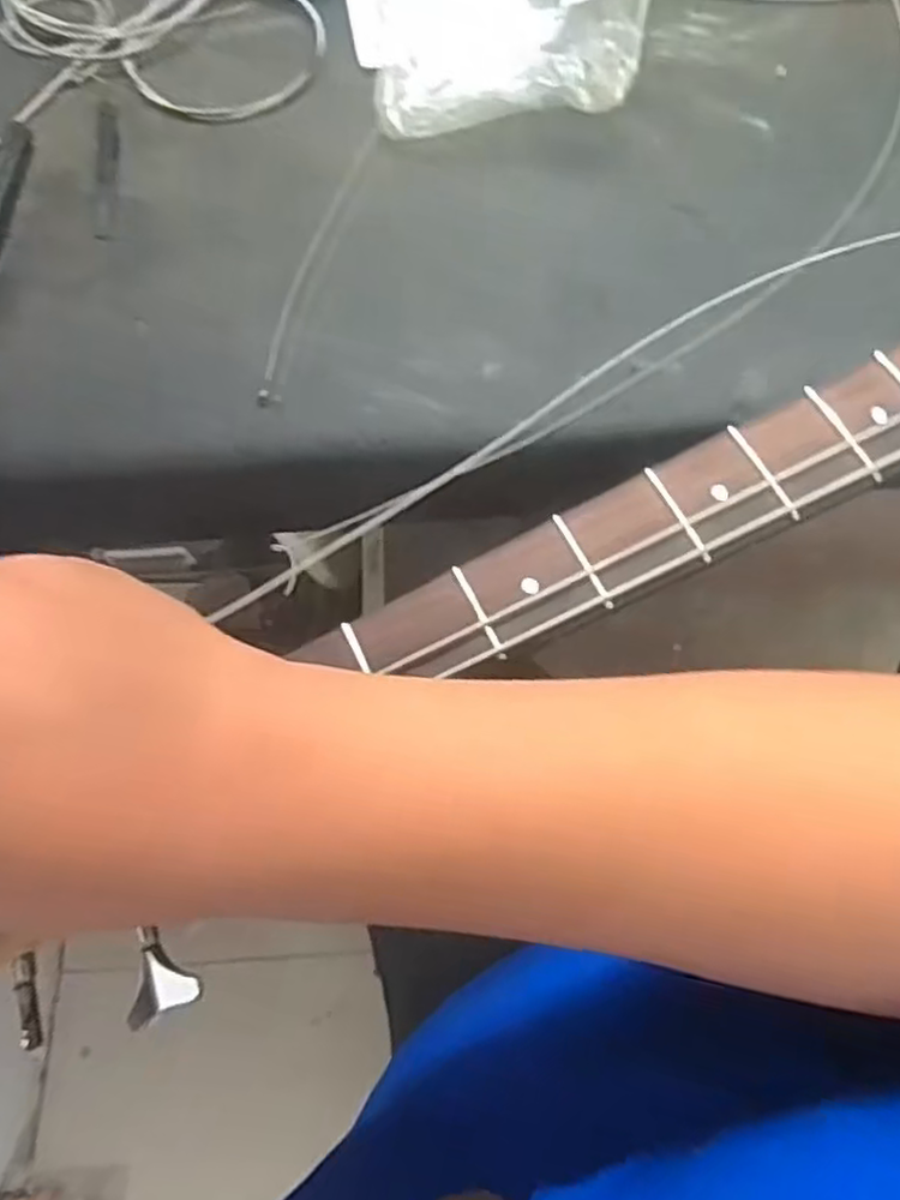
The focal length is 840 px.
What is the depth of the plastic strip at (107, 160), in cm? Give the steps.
Edge pixels: (110, 100), (104, 239)
Real span ~ 7.4 cm
Span in the image = sqrt((110 - 104)**2 + (239 - 100)**2) = 139 px
Distance = focal length * real span / span in the image = 840 * 7.4 / 139 = 44.7 cm
